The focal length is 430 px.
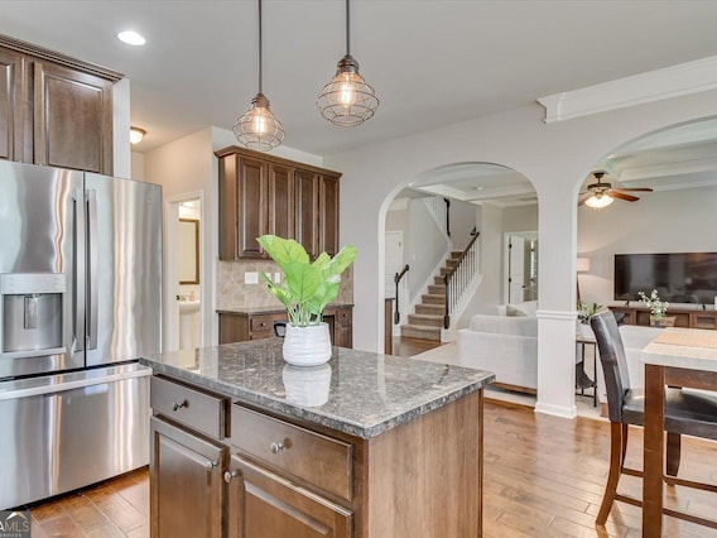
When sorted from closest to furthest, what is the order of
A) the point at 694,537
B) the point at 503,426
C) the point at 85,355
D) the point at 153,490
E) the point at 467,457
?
1. the point at 467,457
2. the point at 153,490
3. the point at 694,537
4. the point at 85,355
5. the point at 503,426

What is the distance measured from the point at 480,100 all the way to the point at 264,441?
3508 millimetres

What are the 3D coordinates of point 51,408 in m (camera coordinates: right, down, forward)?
(-1.71, 0.78, 2.37)

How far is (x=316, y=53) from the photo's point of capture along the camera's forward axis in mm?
2992

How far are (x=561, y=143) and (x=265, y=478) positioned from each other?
3.70 m

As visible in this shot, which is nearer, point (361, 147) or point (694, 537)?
point (694, 537)

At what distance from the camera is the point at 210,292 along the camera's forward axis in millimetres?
4455

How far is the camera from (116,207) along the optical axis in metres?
2.64

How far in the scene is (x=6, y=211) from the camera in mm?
2228

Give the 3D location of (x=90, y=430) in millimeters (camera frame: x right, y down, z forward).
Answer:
(-1591, 955, 2535)

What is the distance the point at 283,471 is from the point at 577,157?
3.61 m

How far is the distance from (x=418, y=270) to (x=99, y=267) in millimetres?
7515

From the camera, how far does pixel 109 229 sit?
261 cm

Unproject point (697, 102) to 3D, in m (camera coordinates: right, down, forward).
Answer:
(2.54, -1.24, 3.24)

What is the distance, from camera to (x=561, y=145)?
3.81 meters

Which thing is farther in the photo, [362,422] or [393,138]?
[393,138]

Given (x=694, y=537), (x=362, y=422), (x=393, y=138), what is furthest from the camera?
(x=393, y=138)

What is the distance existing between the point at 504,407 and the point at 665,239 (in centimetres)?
546

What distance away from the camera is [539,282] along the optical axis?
3.95 meters

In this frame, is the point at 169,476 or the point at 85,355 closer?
the point at 169,476

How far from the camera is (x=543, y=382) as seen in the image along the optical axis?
12.9 feet

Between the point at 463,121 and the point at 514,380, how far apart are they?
268 centimetres

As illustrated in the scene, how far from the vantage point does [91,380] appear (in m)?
2.51
